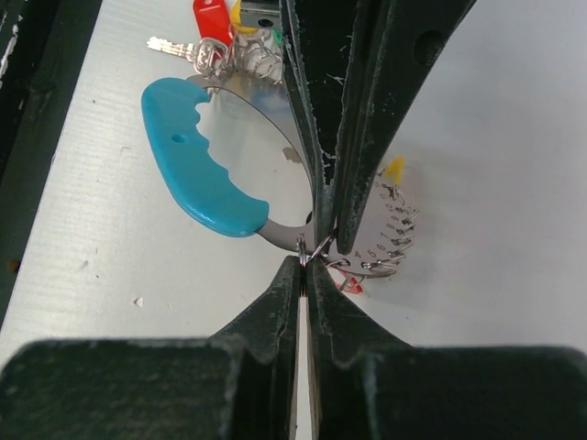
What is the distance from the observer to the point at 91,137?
25.1cm

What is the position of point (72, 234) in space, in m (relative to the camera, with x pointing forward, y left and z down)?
(0.243, 0.133, 0.009)

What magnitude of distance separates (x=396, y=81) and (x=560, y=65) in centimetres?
28.6

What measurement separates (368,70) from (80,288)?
0.21 metres

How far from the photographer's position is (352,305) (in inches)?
3.83

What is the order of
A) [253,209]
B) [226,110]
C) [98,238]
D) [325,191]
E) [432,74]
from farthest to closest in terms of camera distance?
[432,74]
[226,110]
[98,238]
[253,209]
[325,191]

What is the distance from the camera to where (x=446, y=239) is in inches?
10.75

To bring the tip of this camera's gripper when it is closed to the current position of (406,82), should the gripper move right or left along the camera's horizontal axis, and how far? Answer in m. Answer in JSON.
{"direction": "right", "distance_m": 0.028}

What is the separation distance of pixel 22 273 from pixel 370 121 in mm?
227

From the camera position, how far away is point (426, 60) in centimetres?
10.5

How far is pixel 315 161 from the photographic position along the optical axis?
0.450 feet

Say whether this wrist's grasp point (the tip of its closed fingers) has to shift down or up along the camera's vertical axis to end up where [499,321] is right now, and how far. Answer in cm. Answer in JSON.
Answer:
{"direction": "down", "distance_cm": 5.4}

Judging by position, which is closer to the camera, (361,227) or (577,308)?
(361,227)

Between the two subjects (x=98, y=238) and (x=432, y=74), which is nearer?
(x=98, y=238)

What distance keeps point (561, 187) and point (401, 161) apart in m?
0.13

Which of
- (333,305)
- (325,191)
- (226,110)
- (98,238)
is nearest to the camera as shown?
(333,305)

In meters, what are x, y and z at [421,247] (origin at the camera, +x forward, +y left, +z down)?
(0.270, -0.089, 0.019)

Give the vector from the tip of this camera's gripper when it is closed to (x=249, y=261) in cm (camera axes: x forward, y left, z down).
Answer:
(10.4, 3.2, 0.9)

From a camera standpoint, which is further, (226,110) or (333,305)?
(226,110)

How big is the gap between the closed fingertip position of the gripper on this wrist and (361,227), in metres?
0.04

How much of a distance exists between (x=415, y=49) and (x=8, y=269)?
10.40 inches

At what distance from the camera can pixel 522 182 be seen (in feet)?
0.94

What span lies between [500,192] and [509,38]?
4.97 inches

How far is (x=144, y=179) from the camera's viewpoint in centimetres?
25.2

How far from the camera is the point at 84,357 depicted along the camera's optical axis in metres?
0.03

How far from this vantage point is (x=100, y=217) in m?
0.25

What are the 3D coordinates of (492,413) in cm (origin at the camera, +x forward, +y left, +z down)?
(3.0, -1.5, 1.5)
